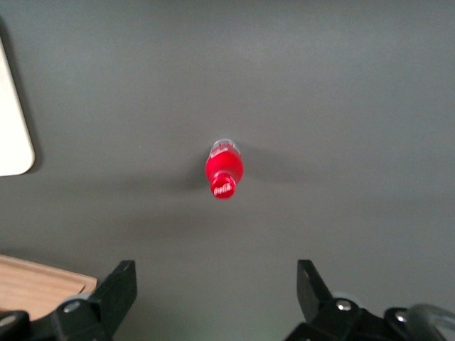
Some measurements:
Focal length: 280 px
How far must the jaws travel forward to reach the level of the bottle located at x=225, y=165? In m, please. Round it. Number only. 0.18
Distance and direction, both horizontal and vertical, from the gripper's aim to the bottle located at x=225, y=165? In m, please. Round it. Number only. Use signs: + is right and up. 0.00, 0.04
